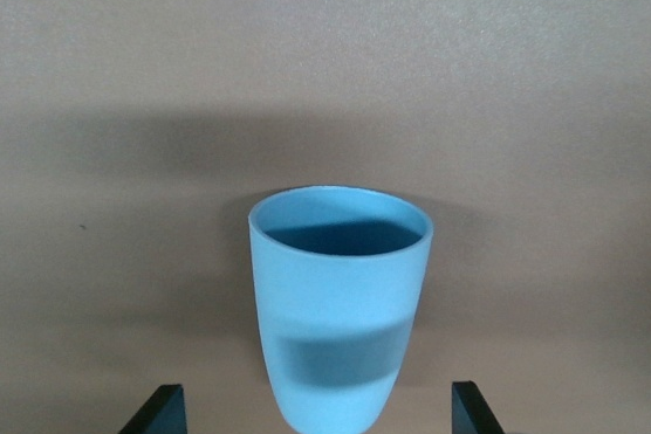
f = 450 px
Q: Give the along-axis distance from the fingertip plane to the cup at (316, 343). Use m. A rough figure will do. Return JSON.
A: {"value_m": 0.03}
